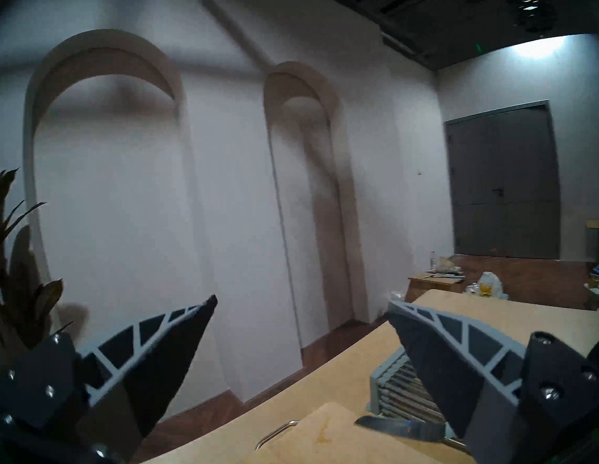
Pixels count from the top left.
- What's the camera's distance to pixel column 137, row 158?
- 132.3 cm.
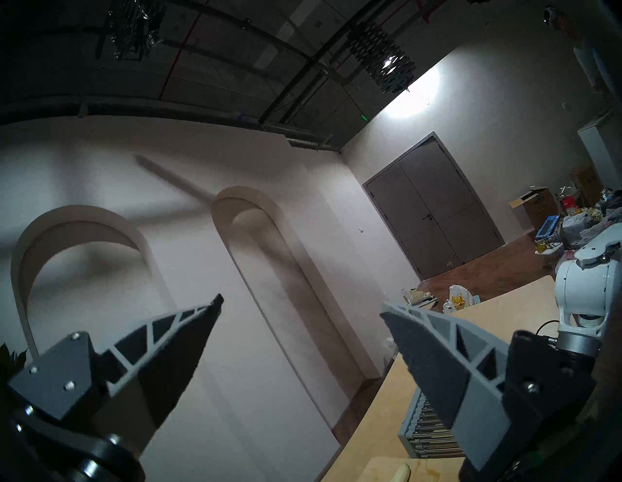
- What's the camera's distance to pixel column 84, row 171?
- 127.1 cm.
